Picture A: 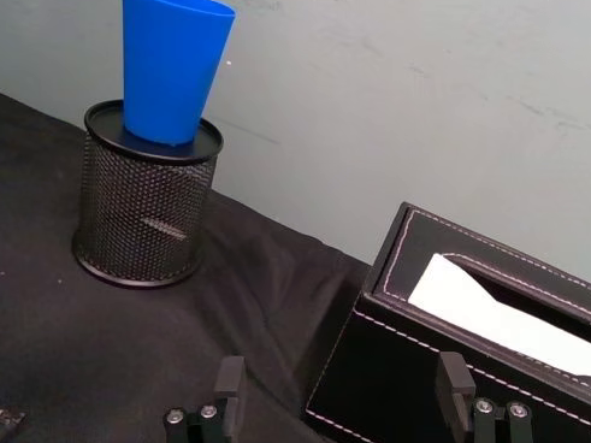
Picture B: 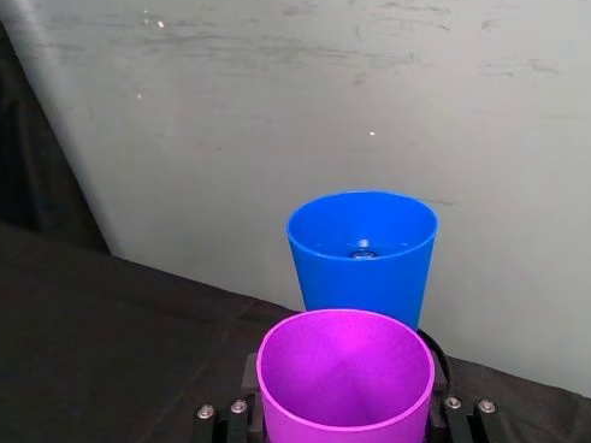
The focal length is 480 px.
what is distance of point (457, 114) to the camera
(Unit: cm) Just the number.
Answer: 55.4
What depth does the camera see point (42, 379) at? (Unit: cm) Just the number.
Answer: 38.1
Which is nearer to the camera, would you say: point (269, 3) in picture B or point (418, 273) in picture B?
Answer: point (418, 273) in picture B
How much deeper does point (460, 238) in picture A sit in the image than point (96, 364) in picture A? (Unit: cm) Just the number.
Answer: 4.5
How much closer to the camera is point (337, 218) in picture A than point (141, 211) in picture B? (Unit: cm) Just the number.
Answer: 20.0
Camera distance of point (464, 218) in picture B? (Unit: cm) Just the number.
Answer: 62.4
